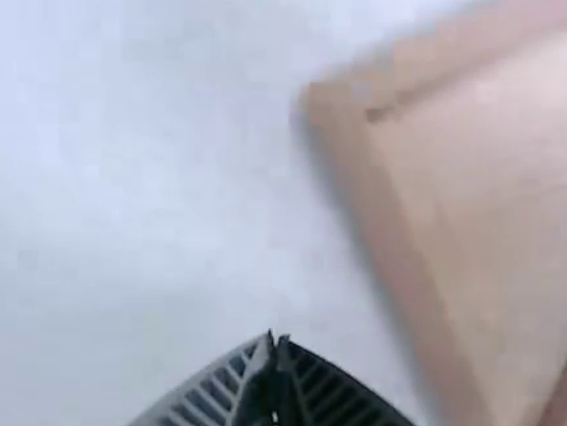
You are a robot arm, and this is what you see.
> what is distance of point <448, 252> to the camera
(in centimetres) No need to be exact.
14 centimetres
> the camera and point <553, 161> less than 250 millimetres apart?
yes
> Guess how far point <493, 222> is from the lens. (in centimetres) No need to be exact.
14 centimetres
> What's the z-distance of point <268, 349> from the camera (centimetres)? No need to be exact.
12 centimetres
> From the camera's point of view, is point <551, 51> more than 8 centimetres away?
yes
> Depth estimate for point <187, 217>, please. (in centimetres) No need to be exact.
14 centimetres
